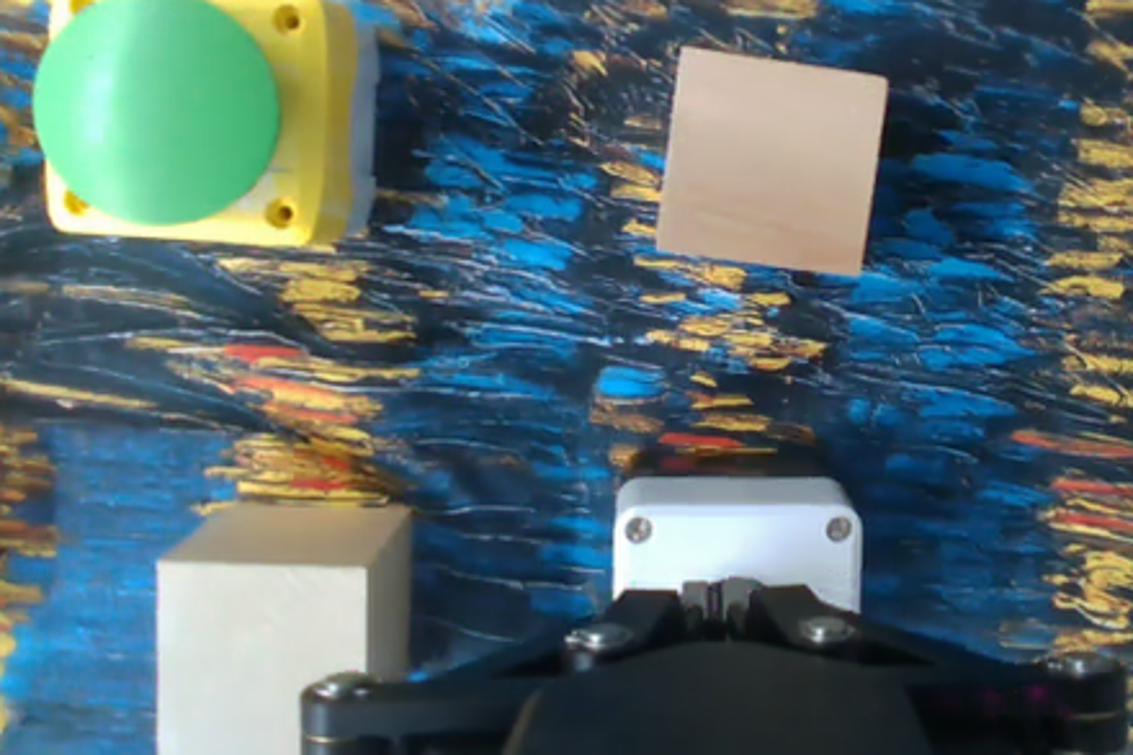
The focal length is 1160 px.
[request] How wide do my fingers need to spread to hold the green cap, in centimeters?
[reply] I'd estimate 5.9 cm.
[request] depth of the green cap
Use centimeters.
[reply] Somewhere near 29.3 cm.
